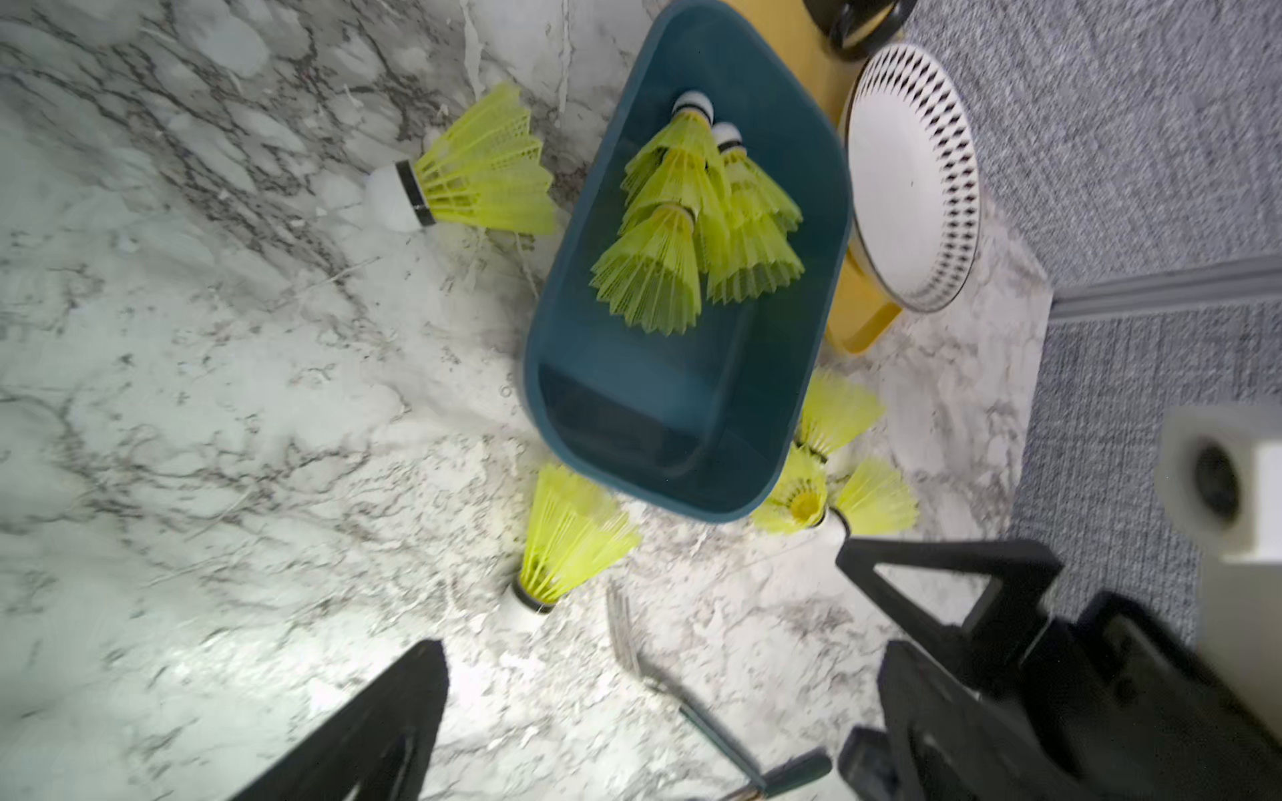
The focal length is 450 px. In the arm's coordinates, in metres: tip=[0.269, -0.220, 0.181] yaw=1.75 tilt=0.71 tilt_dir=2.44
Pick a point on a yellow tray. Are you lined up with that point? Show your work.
Yellow tray: pixel (861, 315)
Spot straight below the gripper: (475, 499)
Offset right in the picture ≈ 0.327 m
Offset up in the picture ≈ 0.117 m
Picture right, in the arm's axes = (cos(yaw), sin(yaw)) = (cos(1.75), sin(1.75)) = (-0.178, 0.984)
Picture up, in the arm's axes = (-sin(yaw), cos(yaw)) = (-0.984, -0.178)
Move = offset right * picture right + offset up * picture up = 0.327 * (-0.178, 0.984) + 0.117 * (-0.984, -0.178) = (-0.173, 0.301) m
Target = tip + move = (0.269, -0.220) + (-0.173, 0.301) = (0.096, 0.081) m
Length of the move = sqrt((-0.173)^2 + 0.301^2) = 0.347 m
Lined up (within 0.02 m)? 0.347 >= 0.02, so no
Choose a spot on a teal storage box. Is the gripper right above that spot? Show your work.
Teal storage box: pixel (670, 415)
Spot straight below the gripper: (475, 499)
Offset right in the picture ≈ 0.121 m
Offset up in the picture ≈ 0.039 m
Picture right, in the arm's axes = (cos(yaw), sin(yaw)) = (cos(1.75), sin(1.75)) = (-0.178, 0.984)
Picture up, in the arm's axes = (-sin(yaw), cos(yaw)) = (-0.984, -0.178)
Move = offset right * picture right + offset up * picture up = 0.121 * (-0.178, 0.984) + 0.039 * (-0.984, -0.178) = (-0.060, 0.112) m
Target = tip + move = (0.269, -0.220) + (-0.060, 0.112) = (0.209, -0.108) m
Length of the move = sqrt((-0.060)^2 + 0.112^2) = 0.127 m
Lined up (within 0.02 m)? 0.127 >= 0.02, so no
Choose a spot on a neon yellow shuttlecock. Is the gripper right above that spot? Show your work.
Neon yellow shuttlecock: pixel (875, 504)
Spot straight below the gripper: (475, 499)
Offset right in the picture ≈ 0.301 m
Offset up in the picture ≈ -0.033 m
Picture right, in the arm's axes = (cos(yaw), sin(yaw)) = (cos(1.75), sin(1.75)) = (-0.178, 0.984)
Picture up, in the arm's axes = (-sin(yaw), cos(yaw)) = (-0.984, -0.178)
Move = offset right * picture right + offset up * picture up = 0.301 * (-0.178, 0.984) + (-0.033) * (-0.984, -0.178) = (-0.021, 0.302) m
Target = tip + move = (0.269, -0.220) + (-0.021, 0.302) = (0.248, 0.082) m
Length of the move = sqrt((-0.021)^2 + 0.302^2) = 0.303 m
Lined up (within 0.02 m)? 0.303 >= 0.02, so no
